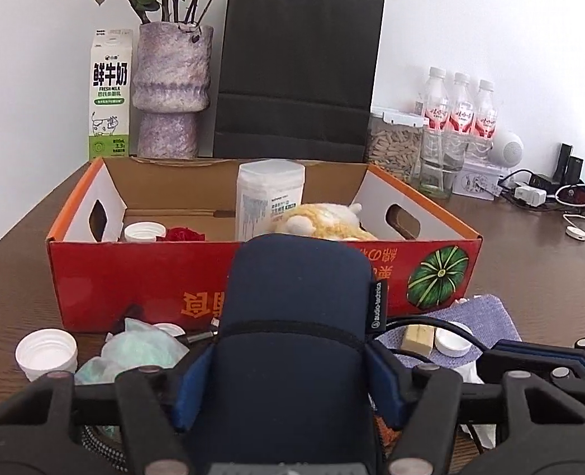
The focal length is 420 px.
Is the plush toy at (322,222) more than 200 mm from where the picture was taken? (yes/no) yes
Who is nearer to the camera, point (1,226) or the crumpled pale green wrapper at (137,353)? crumpled pale green wrapper at (137,353)
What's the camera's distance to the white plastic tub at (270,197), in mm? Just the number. 385
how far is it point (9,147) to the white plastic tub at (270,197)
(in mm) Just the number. 683
